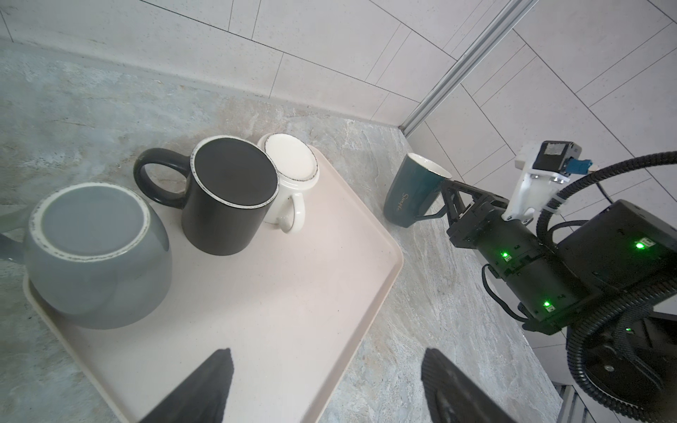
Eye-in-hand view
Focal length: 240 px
[request] Were the grey mug seen at <95, 253> exchanged with an item placed at the very middle of the picture, in which direction, left or right, would the grey mug seen at <95, 253> be carried?
A. right B. left
[reply] A
[request] From the camera's viewpoint, would 'go right of the grey mug seen at <95, 253>' be a good hint for finding the white mug seen at <294, 160>?
A. yes B. no
[reply] A
[request] Pushing a blind up over this picture from the bottom, which disappears first: the grey mug seen at <95, 253> or the white mug seen at <294, 160>?
A. the white mug B. the grey mug
[reply] B
